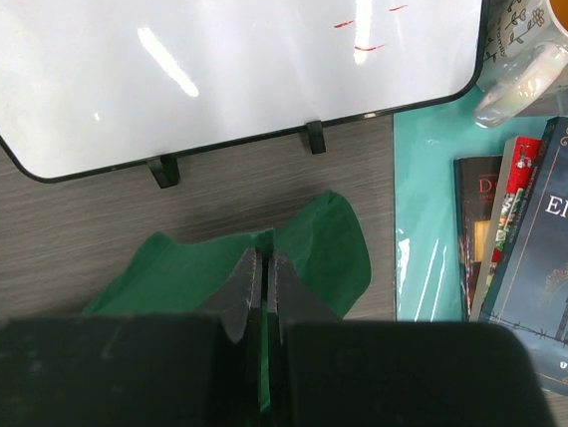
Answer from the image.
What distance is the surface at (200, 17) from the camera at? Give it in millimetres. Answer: 285 millimetres
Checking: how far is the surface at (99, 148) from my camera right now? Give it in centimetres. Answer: 34.5 centimetres
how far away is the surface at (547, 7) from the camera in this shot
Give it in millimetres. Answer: 245 millimetres
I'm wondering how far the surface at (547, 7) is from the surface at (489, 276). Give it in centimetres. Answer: 20.1 centimetres
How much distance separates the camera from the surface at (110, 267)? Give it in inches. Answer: 15.1 inches
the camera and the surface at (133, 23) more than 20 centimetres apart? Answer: Yes
